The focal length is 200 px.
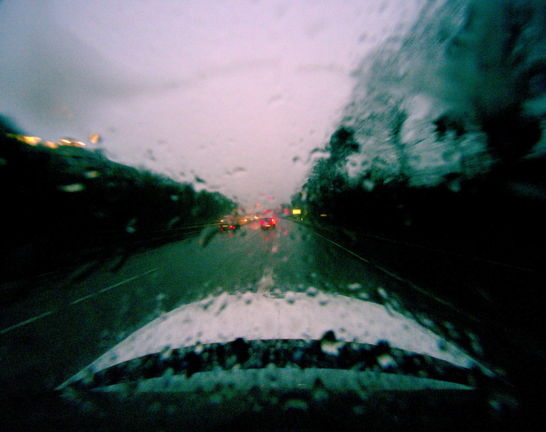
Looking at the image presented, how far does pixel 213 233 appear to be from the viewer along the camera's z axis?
66.1 feet

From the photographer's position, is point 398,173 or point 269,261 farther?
point 398,173

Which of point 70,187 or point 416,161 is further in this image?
point 70,187

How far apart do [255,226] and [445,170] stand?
649 inches

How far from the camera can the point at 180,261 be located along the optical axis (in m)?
7.61

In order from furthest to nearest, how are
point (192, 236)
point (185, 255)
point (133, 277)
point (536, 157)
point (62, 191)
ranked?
point (62, 191) > point (192, 236) > point (536, 157) > point (185, 255) > point (133, 277)

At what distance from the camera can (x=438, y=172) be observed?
41.2ft

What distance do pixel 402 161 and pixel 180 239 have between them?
1957 cm

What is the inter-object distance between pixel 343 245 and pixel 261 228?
12.7 meters

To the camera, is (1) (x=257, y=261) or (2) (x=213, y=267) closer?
(2) (x=213, y=267)

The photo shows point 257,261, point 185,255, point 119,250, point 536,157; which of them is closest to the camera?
point 257,261

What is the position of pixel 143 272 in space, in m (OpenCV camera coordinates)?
(-3.94, 1.68, 6.04)

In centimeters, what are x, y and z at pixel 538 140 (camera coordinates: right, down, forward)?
(1722, -483, 1343)

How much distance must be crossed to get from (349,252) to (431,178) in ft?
30.0

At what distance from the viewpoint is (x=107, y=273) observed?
245 inches

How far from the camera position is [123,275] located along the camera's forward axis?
19.4 feet

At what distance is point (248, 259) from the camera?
23.8 feet

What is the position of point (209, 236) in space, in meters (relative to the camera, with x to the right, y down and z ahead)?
(-6.61, 2.07, 19.94)

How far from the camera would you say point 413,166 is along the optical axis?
47.1ft

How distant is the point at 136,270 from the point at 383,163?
20407mm

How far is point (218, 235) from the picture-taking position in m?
20.1

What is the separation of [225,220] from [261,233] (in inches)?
169

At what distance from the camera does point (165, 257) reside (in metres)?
8.52
